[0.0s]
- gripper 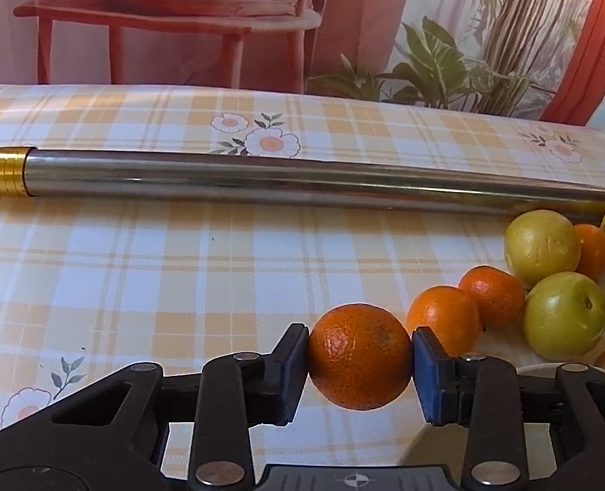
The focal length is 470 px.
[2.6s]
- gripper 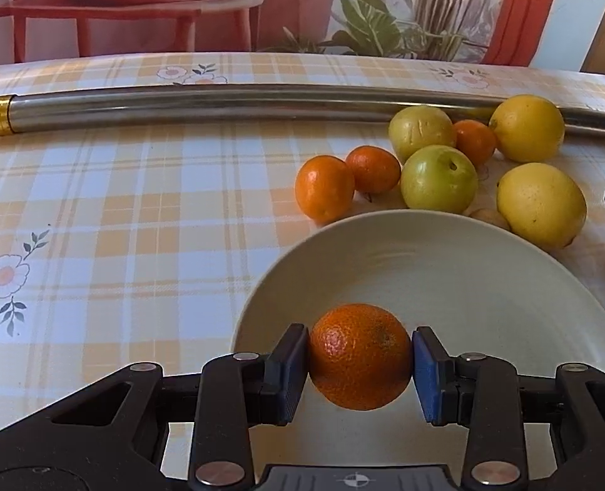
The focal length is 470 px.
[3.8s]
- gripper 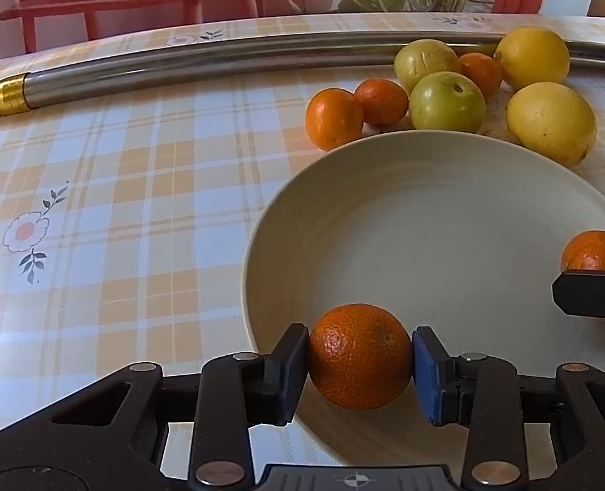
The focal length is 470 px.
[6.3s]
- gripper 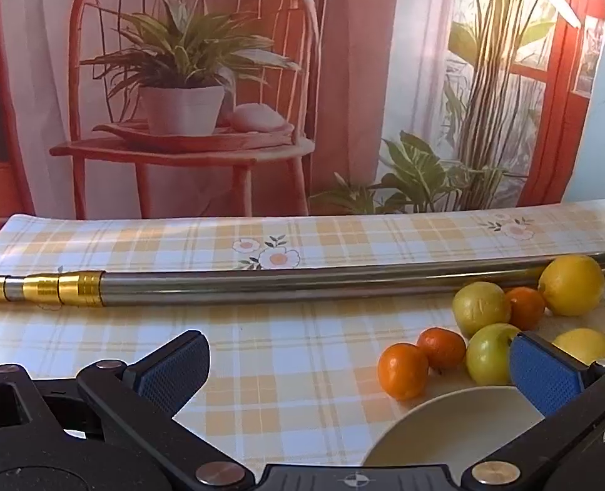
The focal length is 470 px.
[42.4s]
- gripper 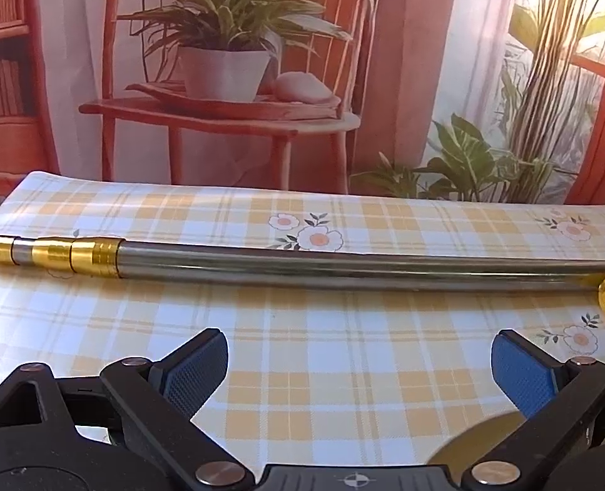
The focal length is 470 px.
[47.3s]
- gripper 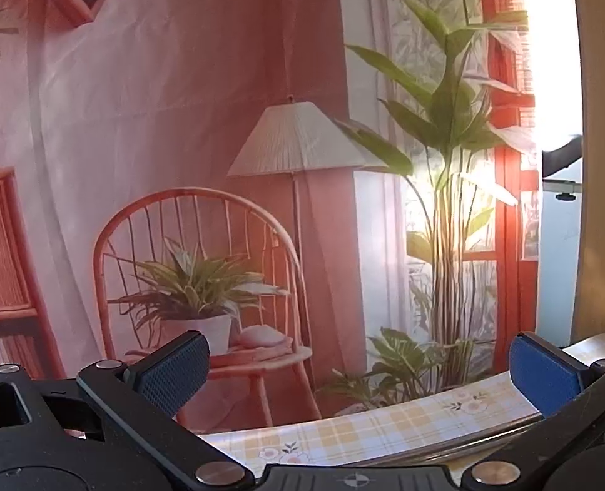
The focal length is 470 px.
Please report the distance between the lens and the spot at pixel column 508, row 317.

92.2 centimeters.

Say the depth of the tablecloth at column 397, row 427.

60.6 centimeters.

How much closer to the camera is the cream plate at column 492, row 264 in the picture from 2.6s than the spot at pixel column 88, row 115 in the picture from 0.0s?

7.4 centimeters.

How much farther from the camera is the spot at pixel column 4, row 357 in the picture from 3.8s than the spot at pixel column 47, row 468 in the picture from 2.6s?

12.7 centimeters.

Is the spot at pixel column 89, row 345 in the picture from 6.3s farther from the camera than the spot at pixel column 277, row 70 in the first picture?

No.

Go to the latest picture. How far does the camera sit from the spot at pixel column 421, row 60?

78.3 centimeters.

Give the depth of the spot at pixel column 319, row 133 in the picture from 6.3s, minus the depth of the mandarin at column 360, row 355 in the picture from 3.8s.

62.6 centimeters.

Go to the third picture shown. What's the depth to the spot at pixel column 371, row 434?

15.4 centimeters.

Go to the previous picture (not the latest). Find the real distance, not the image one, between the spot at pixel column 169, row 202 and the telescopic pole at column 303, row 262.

17.0 centimeters.

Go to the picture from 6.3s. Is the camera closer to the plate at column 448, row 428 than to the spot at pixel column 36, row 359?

Yes.

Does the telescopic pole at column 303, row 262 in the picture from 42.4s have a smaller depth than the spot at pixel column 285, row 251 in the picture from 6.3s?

Yes.

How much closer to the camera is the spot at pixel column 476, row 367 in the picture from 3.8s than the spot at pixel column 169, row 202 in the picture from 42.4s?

33.2 centimeters.

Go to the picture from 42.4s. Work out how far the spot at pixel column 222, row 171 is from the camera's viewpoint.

77.4 centimeters.

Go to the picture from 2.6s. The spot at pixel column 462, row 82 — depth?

43.6 centimeters.

